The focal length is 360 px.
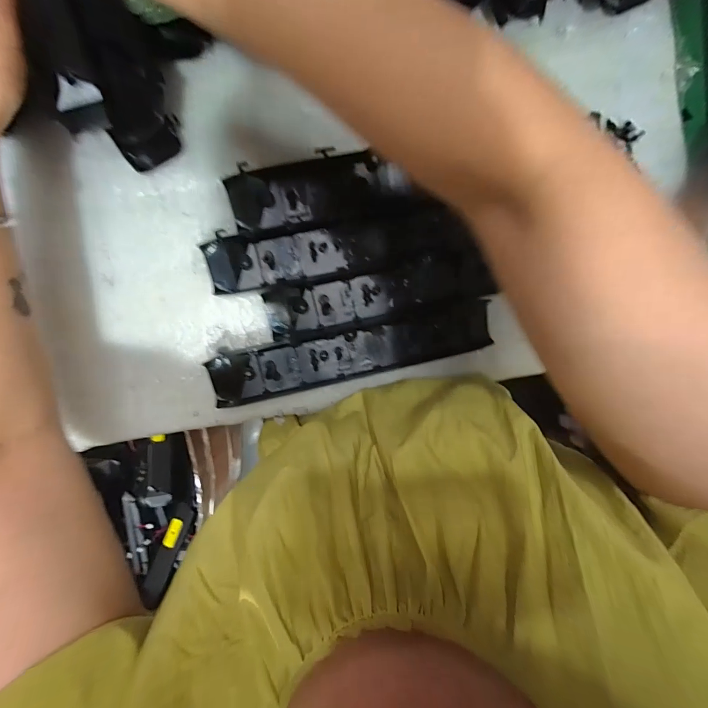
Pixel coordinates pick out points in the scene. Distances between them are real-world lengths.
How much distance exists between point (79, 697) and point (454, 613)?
0.529 feet

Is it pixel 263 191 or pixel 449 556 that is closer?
pixel 449 556

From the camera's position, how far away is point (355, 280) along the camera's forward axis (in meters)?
0.352

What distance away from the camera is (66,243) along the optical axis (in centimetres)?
32.7

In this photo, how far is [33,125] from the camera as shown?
11.89 inches

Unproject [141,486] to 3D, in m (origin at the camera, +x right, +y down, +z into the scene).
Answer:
(-0.466, 0.291, 0.785)

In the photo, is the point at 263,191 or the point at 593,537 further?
the point at 263,191

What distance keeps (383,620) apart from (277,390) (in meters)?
0.241

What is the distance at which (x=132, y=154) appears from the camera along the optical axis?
308 millimetres

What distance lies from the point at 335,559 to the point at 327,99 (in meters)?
0.230

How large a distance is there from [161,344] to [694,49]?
0.633 m

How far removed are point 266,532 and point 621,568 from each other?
153 mm

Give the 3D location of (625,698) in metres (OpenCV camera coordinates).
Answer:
(0.081, 0.103, 0.106)

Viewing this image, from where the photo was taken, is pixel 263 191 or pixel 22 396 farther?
pixel 263 191

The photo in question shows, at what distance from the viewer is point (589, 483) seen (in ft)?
0.563

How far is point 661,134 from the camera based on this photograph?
37.1 centimetres

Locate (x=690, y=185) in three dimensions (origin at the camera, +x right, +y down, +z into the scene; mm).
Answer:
(376, -188, 399)

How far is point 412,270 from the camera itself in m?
0.352

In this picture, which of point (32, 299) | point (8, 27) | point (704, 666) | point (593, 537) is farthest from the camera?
point (32, 299)

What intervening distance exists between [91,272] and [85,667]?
30.3 cm

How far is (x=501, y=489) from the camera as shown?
16.3cm

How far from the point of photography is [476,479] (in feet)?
0.557

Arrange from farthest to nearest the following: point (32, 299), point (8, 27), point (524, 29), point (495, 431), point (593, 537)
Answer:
1. point (524, 29)
2. point (32, 299)
3. point (8, 27)
4. point (495, 431)
5. point (593, 537)
